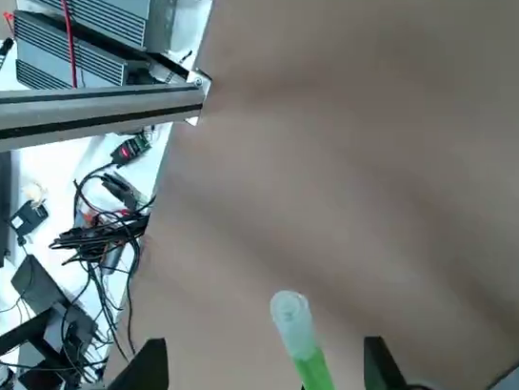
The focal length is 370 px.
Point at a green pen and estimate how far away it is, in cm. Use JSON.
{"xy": [290, 312], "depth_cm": 20.2}
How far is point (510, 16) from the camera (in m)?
0.379
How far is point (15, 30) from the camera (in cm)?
61.6
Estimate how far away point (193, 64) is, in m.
0.553
